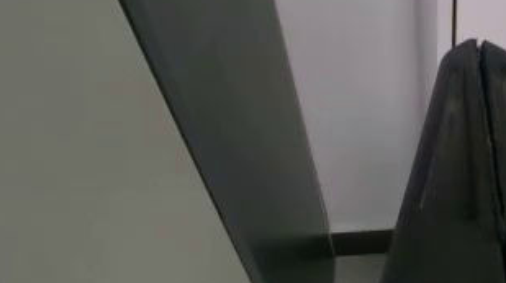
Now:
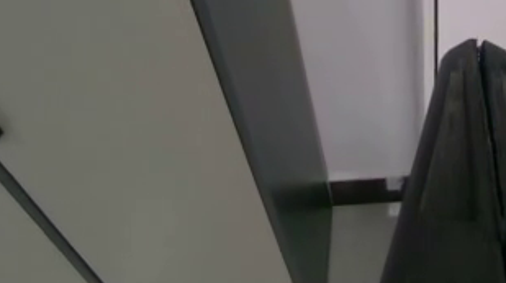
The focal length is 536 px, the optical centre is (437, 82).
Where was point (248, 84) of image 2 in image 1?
[240, 175]
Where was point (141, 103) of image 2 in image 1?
[119, 208]
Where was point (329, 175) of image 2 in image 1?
[331, 227]
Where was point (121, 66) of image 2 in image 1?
[95, 173]
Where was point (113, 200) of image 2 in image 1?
out of view
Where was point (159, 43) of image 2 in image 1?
[136, 150]
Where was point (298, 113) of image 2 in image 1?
[298, 176]
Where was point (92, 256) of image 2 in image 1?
out of view
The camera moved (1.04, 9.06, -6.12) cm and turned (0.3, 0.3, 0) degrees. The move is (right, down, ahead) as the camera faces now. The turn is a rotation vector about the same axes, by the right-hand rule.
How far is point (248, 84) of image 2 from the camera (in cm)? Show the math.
Match in image 1: (240, 175)
Lens distortion: small
Corrected for the turn = (240, 175) rotated by (-0.3, -0.3, 0) degrees = (237, 178)
Shift in y = 178 - 84 = 94 px
Pixels from centre = 178 - 82 = 96 px
Depth = (focal length · move down - pixels from centre · move ahead) / shift = (536 · 9.06 - 96 · (-6.12)) / 94 = (4856.16 - (-587.52)) / 94 = 5443.68 / 94 = 57.9 cm
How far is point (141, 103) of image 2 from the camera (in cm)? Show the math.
Match in image 1: (119, 208)
Lens distortion: small
Corrected for the turn = (119, 208) rotated by (-0.3, -0.3, 0) degrees = (115, 211)
Shift in y = 211 - 103 = 108 px
Pixels from centre = 211 - 82 = 129 px
Depth = (focal length · move down - pixels from centre · move ahead) / shift = (536 · 9.06 - 129 · (-6.12)) / 108 = (4856.16 - (-789.48)) / 108 = 5645.64 / 108 = 52.3 cm
